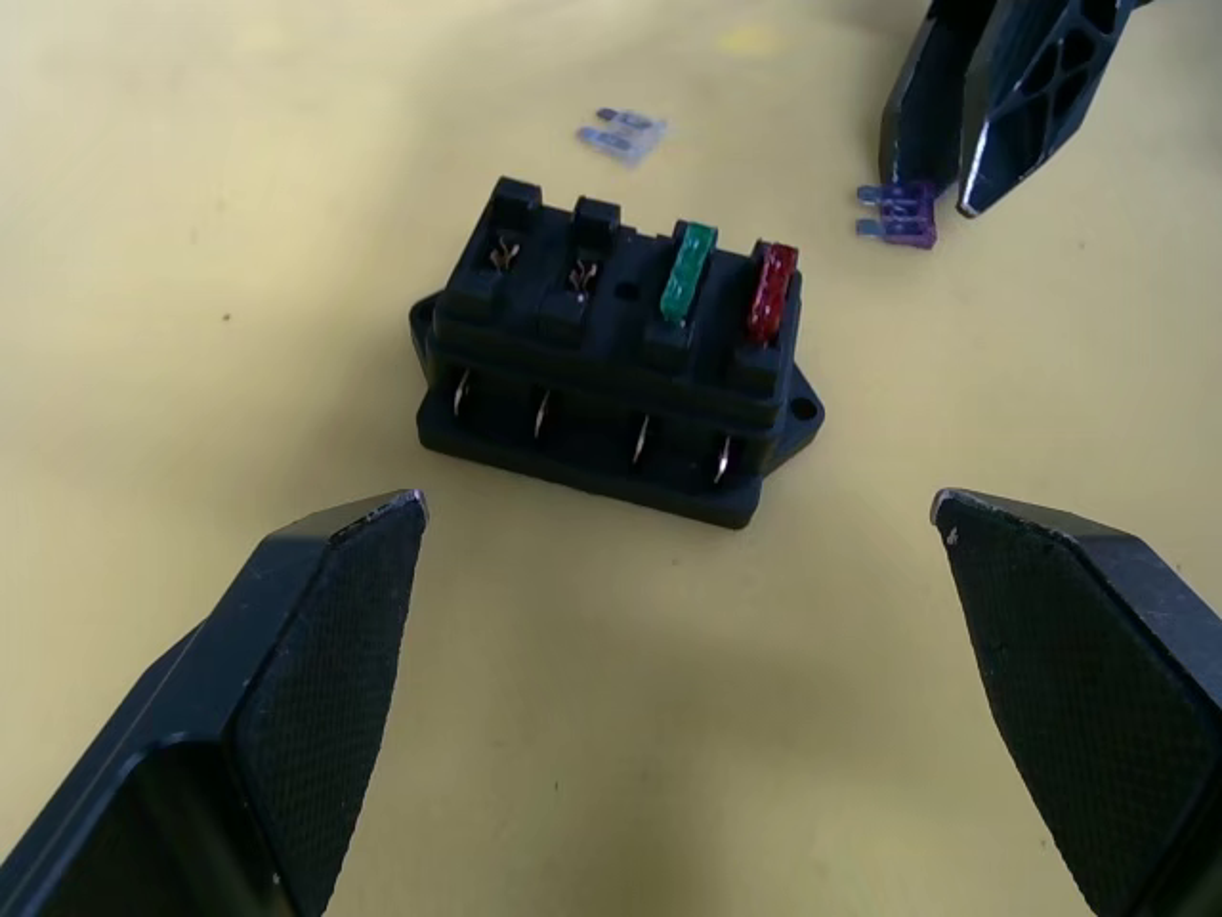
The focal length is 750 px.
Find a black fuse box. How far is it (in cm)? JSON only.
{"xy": [562, 373], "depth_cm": 12.6}
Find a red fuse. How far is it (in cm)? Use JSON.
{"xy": [766, 314], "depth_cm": 12.0}
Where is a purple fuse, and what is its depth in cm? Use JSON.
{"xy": [905, 205], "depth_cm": 18.1}
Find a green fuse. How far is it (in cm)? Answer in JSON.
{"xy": [697, 237], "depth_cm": 12.8}
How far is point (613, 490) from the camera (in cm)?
13.6
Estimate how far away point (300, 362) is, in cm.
15.0
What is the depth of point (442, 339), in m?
0.13
